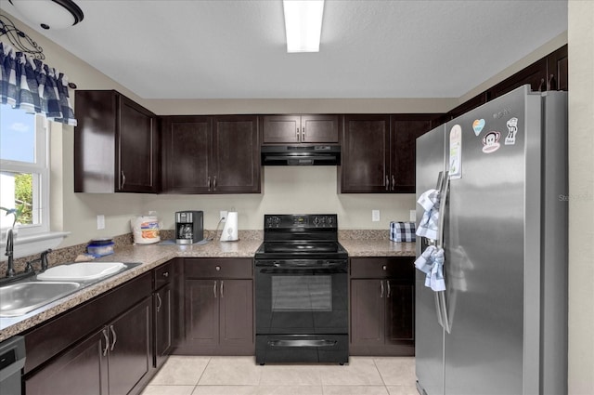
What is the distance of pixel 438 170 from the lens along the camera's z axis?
62.5 inches

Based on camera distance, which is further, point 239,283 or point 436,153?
point 239,283

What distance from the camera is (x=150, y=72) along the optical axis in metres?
2.47

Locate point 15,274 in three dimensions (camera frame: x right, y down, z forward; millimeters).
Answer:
(-1572, 430, 1588)

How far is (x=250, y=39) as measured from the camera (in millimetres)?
1954

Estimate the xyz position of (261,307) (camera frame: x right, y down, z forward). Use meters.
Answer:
(-0.30, 0.91, 2.37)

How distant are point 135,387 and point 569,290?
2.38 meters

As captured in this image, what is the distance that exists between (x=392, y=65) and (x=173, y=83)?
199 centimetres

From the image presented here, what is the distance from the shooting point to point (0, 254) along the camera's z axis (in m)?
1.60

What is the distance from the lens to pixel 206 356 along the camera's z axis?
2459mm

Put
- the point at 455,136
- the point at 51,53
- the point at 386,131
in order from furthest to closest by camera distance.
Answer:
1. the point at 386,131
2. the point at 51,53
3. the point at 455,136

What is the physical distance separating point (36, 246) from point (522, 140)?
8.69 ft

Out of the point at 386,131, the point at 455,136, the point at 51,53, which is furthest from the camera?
the point at 386,131

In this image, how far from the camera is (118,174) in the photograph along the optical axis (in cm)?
217

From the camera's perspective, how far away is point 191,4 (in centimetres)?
160

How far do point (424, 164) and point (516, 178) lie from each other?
2.48 ft

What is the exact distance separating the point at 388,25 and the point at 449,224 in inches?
51.0

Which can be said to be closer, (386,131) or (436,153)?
(436,153)

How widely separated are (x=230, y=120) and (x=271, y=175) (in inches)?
27.9

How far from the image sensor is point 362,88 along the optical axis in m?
2.82

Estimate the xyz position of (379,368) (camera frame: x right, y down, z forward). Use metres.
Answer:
(0.66, 1.38, 2.30)

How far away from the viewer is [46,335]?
1.21 meters
